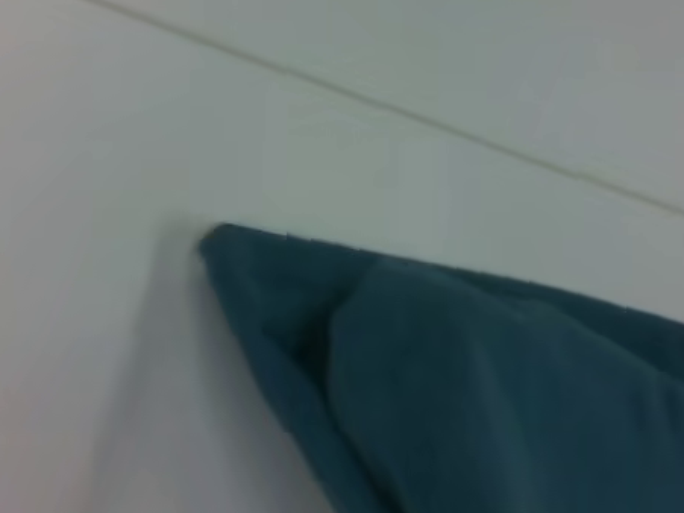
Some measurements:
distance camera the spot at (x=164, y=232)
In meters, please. Around 0.282 m
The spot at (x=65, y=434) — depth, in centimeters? Around 23.8 cm
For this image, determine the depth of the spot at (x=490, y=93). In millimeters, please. Around 374 mm
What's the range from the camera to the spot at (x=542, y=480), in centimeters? Around 28.4 cm
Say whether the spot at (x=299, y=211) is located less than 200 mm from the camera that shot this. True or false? False
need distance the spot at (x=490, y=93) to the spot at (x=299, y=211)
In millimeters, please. Around 112 mm
